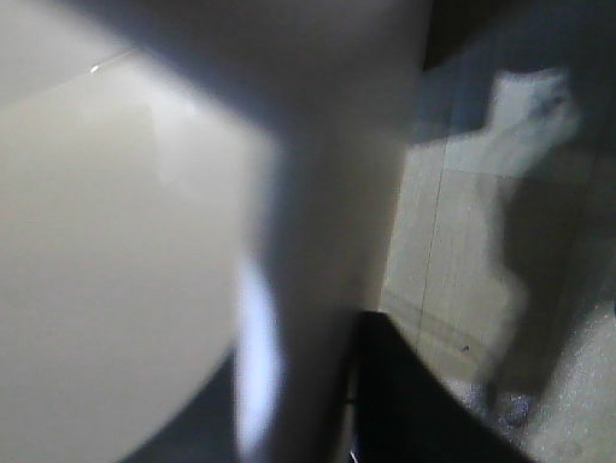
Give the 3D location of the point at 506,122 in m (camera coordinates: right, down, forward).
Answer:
(0.201, -0.110, 0.596)

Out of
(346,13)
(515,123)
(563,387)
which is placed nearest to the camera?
(346,13)

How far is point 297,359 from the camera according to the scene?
7.9 centimetres

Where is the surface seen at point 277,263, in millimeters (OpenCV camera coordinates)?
(-4, 4, 76)

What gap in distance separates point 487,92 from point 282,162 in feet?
1.777

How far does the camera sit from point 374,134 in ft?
0.465

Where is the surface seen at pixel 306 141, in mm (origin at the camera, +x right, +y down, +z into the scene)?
(0, -12, 78)

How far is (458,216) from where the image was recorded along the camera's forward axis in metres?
0.616

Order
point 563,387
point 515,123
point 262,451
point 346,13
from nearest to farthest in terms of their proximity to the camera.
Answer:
point 262,451, point 346,13, point 515,123, point 563,387

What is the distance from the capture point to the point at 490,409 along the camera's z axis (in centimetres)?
76.8

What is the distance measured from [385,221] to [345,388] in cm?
6.2

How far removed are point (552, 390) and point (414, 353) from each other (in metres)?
0.681

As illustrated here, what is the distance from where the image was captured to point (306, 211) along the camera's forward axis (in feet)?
0.264

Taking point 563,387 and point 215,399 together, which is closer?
point 215,399

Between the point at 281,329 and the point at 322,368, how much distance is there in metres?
0.018

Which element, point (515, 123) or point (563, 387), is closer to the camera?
point (515, 123)

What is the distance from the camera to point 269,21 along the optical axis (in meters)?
0.090

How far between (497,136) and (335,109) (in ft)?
1.820

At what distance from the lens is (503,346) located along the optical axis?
2.262ft

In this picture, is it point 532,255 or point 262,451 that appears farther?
point 532,255

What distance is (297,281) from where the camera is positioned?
0.076 meters

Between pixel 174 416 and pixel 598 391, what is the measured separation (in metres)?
0.707

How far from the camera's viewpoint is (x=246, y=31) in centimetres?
8.5
